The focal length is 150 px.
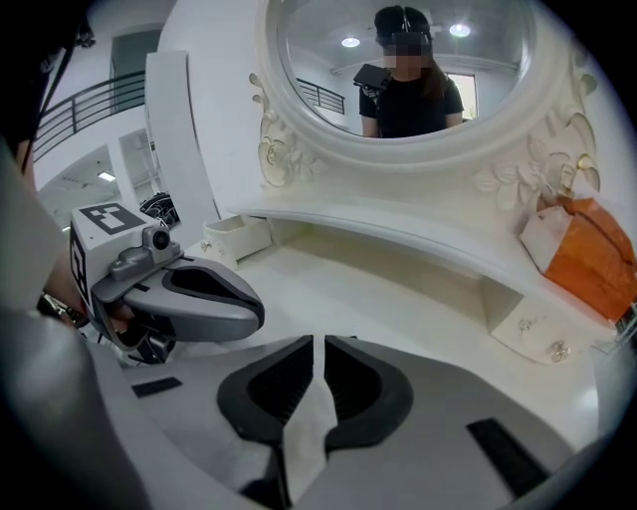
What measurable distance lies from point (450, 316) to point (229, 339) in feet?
0.760

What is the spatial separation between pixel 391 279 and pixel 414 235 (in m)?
0.099

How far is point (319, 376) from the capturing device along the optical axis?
12.6cm

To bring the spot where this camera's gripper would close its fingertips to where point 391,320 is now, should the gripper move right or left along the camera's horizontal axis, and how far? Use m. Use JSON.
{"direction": "right", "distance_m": 0.091}

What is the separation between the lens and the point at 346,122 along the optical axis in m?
0.201

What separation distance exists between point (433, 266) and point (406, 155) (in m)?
0.176

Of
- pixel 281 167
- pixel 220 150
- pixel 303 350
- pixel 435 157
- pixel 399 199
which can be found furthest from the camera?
pixel 220 150

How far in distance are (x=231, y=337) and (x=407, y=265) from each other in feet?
0.832

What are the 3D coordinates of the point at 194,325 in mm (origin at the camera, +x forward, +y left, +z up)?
(75, 79, -41)

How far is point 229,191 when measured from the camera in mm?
644

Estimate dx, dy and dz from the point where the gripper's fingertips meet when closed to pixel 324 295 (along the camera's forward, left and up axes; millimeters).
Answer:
(95, -15, 5)

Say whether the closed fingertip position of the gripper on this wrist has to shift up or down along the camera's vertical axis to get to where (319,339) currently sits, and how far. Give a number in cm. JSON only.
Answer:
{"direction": "down", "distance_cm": 3.1}

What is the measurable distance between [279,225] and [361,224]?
0.666ft

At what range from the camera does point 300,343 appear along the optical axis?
0.096 m

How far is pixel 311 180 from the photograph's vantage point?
29.8 centimetres

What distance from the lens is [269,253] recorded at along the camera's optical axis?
0.306 metres

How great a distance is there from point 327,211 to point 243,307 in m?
0.158

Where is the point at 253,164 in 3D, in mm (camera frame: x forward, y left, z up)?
(437, 223, 324)

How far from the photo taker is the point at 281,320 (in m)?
0.175

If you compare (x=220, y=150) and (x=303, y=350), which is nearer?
(x=303, y=350)

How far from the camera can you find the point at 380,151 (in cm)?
18.1

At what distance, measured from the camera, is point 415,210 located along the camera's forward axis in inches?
8.12

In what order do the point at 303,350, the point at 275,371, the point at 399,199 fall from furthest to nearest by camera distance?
the point at 399,199
the point at 303,350
the point at 275,371

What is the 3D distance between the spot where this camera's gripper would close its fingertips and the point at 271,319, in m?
0.091

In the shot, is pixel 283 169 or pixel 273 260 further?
pixel 283 169

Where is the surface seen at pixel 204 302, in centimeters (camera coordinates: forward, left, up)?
(8.8, 7.9, -2.9)

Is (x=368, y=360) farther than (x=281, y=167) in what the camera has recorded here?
No
